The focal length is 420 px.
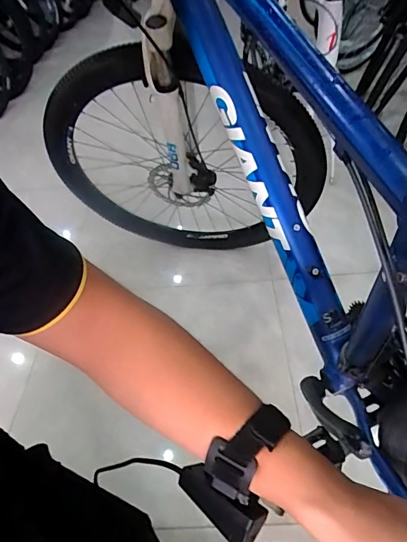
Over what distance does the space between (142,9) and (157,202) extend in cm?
50.5

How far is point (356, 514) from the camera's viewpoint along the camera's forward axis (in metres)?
0.26

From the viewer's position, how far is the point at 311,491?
265mm

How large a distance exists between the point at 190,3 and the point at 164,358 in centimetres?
49.7

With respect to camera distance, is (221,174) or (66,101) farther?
(221,174)

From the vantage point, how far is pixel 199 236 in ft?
4.20

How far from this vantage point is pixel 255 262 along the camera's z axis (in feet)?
4.03

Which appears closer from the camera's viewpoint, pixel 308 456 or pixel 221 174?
pixel 308 456

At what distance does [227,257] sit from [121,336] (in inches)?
36.95

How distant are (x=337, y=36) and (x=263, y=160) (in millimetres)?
932

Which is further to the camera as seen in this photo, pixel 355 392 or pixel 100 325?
pixel 355 392

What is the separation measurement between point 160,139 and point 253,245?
1.415ft

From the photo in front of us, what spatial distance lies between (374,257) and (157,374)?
3.260 ft

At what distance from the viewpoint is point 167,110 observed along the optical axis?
31.28 inches

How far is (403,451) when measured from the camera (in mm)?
488

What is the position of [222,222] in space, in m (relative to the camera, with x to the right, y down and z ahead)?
(0.055, -0.140, 1.195)

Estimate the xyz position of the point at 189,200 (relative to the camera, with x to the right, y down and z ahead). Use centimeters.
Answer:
(-3.5, -18.2, 107.5)

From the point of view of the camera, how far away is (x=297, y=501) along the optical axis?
0.880ft

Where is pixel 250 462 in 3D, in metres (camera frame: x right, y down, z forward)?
(0.033, 0.133, 0.291)

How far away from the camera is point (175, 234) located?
1309 mm

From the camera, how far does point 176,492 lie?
0.75m

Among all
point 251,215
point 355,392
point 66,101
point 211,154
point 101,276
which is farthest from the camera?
point 251,215

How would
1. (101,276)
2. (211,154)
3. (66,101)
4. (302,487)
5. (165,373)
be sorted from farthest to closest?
1. (211,154)
2. (66,101)
3. (101,276)
4. (165,373)
5. (302,487)
